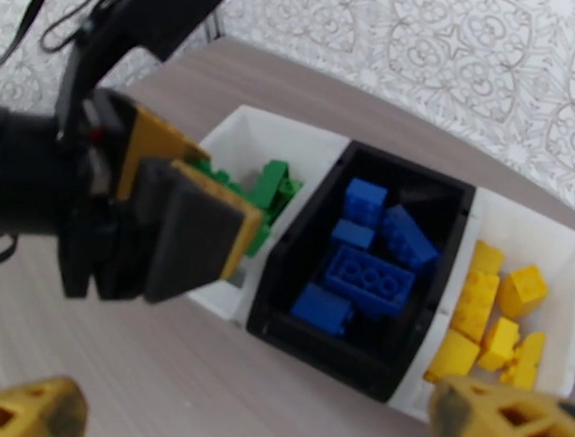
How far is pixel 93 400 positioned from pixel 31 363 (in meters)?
0.081

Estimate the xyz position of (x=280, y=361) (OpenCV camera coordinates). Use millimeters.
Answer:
(-4, 113, 301)

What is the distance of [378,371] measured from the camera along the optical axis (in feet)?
0.816

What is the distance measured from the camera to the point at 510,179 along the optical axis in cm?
41.6

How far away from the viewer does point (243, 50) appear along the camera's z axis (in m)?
0.641

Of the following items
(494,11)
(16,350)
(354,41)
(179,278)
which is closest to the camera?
(179,278)

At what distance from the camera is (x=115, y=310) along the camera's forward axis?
1.094 ft

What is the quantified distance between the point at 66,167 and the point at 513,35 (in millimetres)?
447

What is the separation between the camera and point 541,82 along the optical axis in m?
0.359

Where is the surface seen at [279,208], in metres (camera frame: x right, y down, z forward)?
(-0.008, -0.010, 0.372)

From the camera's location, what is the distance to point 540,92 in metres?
0.367

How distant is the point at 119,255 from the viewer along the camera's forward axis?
0.147 meters

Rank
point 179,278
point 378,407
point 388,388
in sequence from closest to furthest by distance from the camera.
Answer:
point 179,278 → point 388,388 → point 378,407

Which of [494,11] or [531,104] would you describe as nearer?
[494,11]

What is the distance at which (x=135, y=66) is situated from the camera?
65.5 centimetres

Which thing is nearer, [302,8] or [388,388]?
[388,388]

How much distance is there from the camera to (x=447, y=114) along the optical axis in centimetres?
49.3

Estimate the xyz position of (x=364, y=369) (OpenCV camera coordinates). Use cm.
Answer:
(5.4, 10.3, 25.3)

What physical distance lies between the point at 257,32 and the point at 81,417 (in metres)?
0.697

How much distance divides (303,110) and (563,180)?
362 millimetres

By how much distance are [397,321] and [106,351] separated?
254 mm

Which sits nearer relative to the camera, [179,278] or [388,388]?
[179,278]

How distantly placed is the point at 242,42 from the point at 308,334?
1.849 feet
